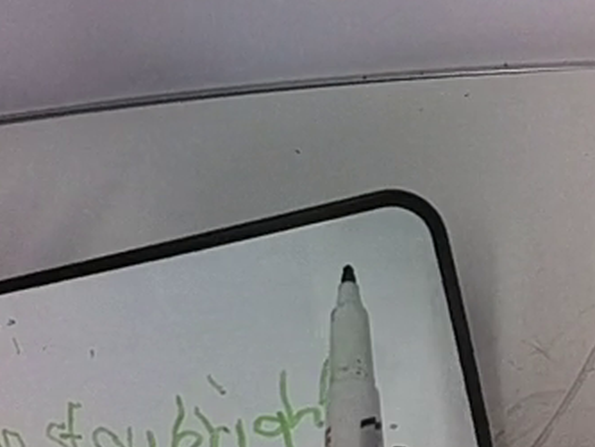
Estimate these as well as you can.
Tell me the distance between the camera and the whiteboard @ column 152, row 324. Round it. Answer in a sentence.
The image puts the whiteboard @ column 152, row 324 at a depth of 0.24 meters.

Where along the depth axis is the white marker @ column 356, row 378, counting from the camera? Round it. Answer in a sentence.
Along the camera's viewing axis, the white marker @ column 356, row 378 is 0.11 meters out.

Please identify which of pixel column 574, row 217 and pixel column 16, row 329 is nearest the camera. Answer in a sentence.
Looking at pixel column 574, row 217 and pixel column 16, row 329, what sits nearer the lens is pixel column 16, row 329.

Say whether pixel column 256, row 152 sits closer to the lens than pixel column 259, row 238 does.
no

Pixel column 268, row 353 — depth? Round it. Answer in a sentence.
The camera is separated from pixel column 268, row 353 by 0.24 meters.

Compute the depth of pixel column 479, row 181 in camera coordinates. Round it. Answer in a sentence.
From the lens, pixel column 479, row 181 is about 0.48 meters away.

